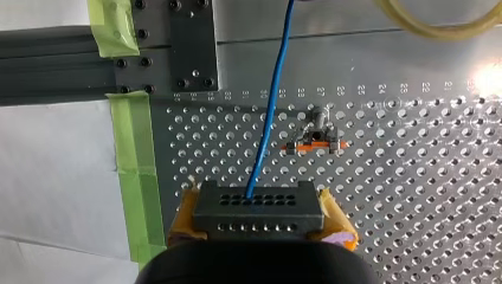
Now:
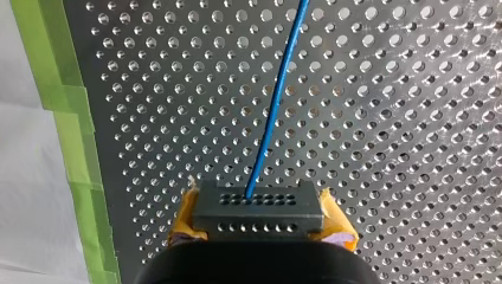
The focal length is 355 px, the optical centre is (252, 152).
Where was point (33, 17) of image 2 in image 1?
[135, 198]
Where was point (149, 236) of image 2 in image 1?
out of view
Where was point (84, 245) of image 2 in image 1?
out of view
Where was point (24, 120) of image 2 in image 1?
[114, 267]
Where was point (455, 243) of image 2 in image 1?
out of view
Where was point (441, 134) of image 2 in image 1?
out of view
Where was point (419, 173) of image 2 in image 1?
out of view
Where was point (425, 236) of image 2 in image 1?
out of view
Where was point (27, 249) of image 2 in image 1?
out of view
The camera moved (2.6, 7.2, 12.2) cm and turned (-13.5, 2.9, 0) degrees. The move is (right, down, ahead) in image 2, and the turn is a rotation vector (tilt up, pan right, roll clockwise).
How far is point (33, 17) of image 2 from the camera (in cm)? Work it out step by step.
Same point in image 1: (135, 198)
Lens distortion: small
Corrected for the turn = (135, 198) rotated by (13.5, -2.9, 0) degrees = (115, 114)
Parallax in y = 114 - 17 = 97 px
Pixels from centre = 114 - 152 = -38 px
Depth = (focal length * move down - pixels from centre * move ahead) / parallax = (355 * 7.2 - (-38) * 12.2) / 97 = (2556 - (-463.6)) / 97 = 3019.6 / 97 = 31.1 cm
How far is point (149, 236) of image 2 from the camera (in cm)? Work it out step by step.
Same point in image 1: out of view, so can't triangulate
Estimated depth: about 40.7 cm
